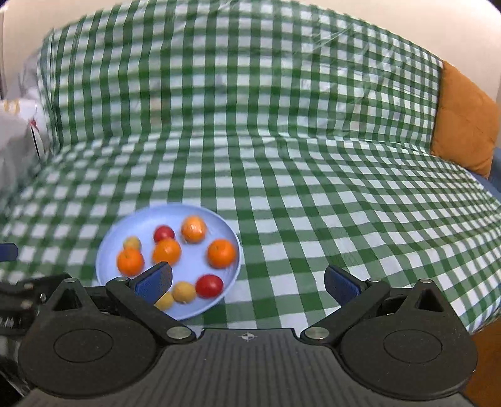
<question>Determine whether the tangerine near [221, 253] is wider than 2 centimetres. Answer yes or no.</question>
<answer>Yes</answer>
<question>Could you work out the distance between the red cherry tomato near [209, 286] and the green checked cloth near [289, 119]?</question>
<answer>~55.2 centimetres</answer>
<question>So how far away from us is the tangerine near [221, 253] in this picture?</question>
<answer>~29.1 centimetres</answer>
